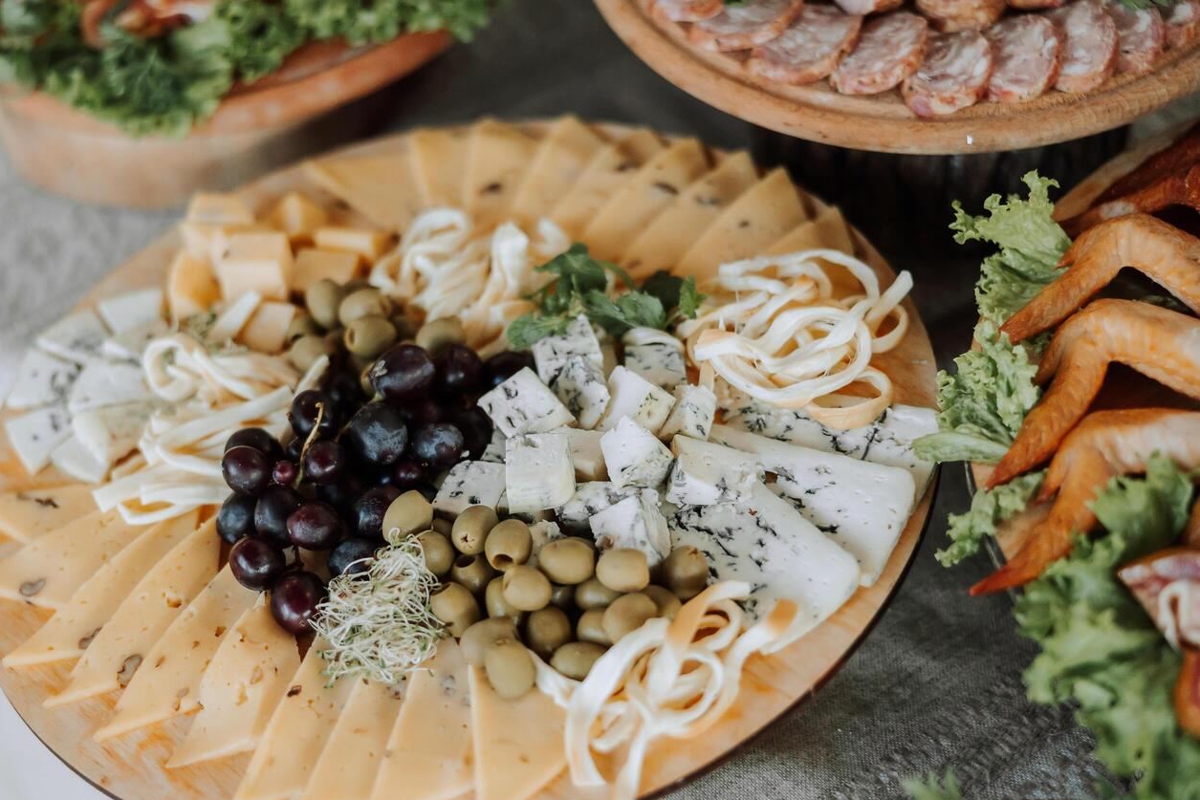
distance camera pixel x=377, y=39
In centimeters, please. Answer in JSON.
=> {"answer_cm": 90.6}
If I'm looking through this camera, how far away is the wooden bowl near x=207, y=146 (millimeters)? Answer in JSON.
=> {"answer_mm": 935}
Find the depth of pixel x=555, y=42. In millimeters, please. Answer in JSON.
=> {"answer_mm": 1096}
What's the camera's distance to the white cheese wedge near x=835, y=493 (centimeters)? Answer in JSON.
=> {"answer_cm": 67.0}
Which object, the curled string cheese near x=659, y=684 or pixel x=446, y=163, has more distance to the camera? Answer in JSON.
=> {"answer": "pixel x=446, y=163"}
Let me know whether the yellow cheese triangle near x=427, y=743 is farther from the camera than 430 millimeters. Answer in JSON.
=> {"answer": true}
